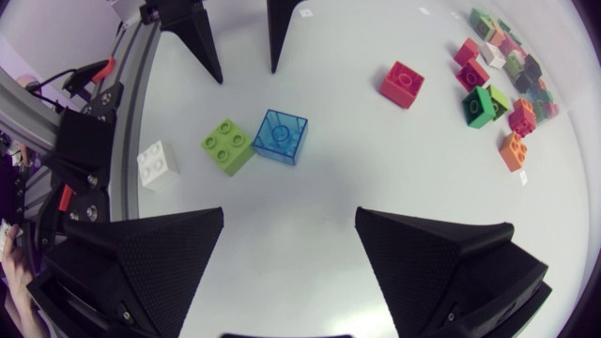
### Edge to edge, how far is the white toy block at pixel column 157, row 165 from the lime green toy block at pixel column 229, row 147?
3.3 cm

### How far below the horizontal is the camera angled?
74°

